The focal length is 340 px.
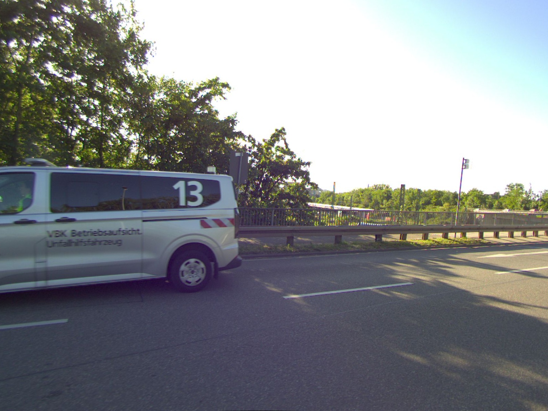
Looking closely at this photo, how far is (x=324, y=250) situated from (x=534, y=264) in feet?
18.4

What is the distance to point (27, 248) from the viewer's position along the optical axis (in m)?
4.42

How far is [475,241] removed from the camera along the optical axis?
14793 mm

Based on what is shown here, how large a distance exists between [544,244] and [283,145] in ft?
40.5

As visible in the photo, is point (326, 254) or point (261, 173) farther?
point (261, 173)

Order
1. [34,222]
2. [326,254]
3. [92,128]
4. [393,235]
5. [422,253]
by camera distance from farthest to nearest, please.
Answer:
[92,128], [393,235], [422,253], [326,254], [34,222]

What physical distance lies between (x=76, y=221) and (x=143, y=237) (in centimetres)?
94

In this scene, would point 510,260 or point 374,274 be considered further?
point 510,260

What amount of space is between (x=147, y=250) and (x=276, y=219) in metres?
2.32

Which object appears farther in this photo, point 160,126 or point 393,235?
point 393,235

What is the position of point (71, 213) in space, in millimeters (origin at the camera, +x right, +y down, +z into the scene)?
(-2913, 110, 4734)

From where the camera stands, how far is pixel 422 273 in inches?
299

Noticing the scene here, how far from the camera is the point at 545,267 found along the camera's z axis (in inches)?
359

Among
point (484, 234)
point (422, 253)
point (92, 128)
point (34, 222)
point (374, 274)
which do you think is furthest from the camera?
point (484, 234)

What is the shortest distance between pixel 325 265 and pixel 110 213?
16.5 ft

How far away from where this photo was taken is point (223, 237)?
5727 millimetres

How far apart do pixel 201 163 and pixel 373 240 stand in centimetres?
680

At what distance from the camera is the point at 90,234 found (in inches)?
189

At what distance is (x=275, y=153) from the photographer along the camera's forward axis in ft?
63.9

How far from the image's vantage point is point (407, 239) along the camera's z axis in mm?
13116

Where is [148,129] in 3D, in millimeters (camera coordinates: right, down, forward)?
(-4632, -2679, 12287)

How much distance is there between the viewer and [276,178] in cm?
1802

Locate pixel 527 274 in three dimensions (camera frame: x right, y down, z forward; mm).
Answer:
(6022, 1569, 8249)
